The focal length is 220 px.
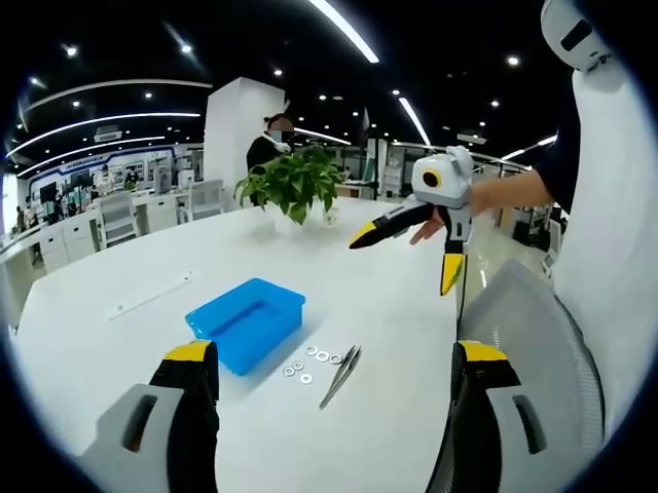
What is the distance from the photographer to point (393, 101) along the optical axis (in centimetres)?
371.6

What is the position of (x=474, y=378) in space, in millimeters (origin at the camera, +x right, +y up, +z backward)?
(58, -54, -63)

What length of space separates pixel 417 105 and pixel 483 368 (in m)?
5.048

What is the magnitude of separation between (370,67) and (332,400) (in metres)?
3.955

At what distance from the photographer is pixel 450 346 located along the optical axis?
29.8 centimetres

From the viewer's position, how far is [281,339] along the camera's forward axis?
30.7cm

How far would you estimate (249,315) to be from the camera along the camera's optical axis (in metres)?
0.356

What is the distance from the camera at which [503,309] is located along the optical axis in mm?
270

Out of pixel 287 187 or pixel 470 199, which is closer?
pixel 470 199

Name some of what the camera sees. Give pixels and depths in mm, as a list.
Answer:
- container [247,324]: 334 mm

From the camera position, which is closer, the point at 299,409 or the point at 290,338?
the point at 299,409

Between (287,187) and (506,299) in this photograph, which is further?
(287,187)

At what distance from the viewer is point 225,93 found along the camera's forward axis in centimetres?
258.6

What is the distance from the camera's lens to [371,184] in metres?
2.081

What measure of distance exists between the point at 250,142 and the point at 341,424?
3.567 m

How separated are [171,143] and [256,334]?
6450 millimetres

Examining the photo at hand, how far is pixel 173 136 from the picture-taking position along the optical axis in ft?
13.386

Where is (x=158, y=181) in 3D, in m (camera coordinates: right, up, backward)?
(-2.591, 0.980, -2.330)
